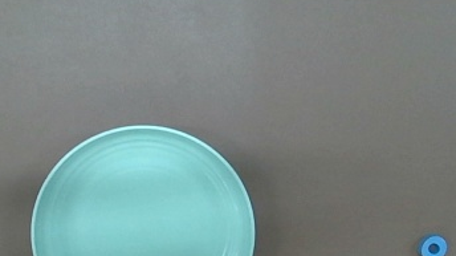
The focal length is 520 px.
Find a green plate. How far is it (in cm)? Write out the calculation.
Location: (143, 220)
Endpoints: (32, 233), (253, 233)
Size in pixels = 253 - 32 = 221 px
True size ≈ 19.7 cm
Distance = focal length × true size / size in pixels = 520 × 19.7 / 221 = 46.4 cm
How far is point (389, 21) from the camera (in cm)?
44.5
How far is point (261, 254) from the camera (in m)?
0.487
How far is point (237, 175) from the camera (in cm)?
47.1
